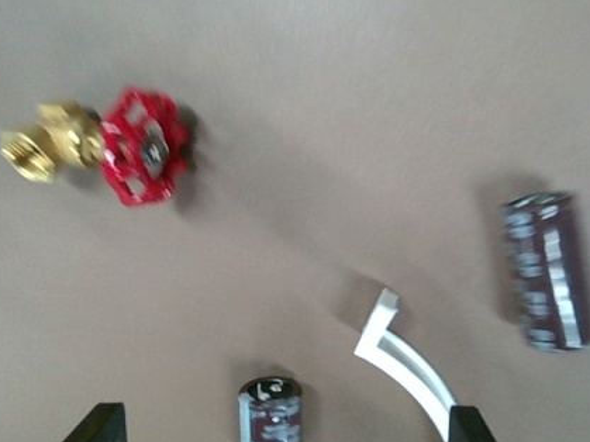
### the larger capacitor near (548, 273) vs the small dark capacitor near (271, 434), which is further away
I think the small dark capacitor.

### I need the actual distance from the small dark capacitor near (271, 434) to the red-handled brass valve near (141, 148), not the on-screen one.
roughly 142 mm

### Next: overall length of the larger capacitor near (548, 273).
I'd say 63 mm.

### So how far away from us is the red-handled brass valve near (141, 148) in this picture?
I'd estimate 223 mm.

